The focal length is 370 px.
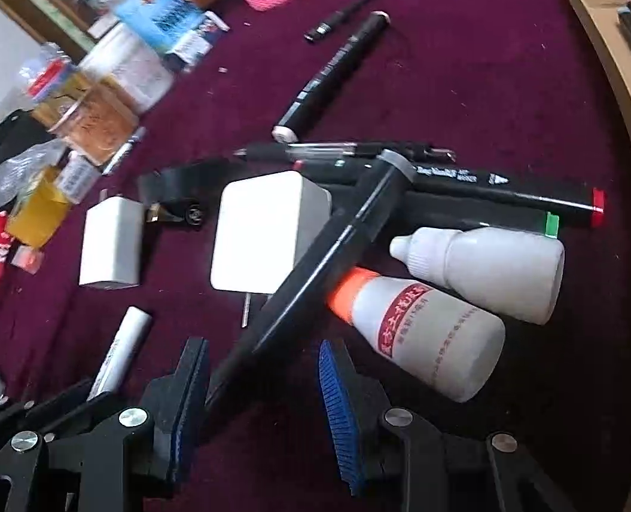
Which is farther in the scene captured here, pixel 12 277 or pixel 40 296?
pixel 12 277

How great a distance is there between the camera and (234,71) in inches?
12.85

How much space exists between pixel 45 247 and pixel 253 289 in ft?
1.197

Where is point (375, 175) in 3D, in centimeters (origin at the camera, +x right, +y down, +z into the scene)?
(2.2, -2.9, 13.1)

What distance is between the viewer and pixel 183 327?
182 mm

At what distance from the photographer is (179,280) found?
0.202m

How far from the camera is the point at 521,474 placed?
6.1 centimetres

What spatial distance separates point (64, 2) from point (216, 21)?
126.3 cm

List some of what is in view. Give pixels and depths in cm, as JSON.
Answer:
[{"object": "black marker", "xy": [316, 258], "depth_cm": 12.7}]

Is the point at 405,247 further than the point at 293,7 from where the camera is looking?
No

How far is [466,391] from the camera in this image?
3.60 inches

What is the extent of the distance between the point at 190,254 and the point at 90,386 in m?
0.101

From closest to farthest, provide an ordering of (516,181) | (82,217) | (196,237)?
1. (516,181)
2. (196,237)
3. (82,217)

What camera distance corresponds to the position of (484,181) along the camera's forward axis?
128mm

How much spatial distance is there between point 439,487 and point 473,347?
4.1cm

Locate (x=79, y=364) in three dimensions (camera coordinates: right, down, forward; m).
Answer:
(-0.160, 0.077, 0.208)

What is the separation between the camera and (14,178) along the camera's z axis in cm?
89.7

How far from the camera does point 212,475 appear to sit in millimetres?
131
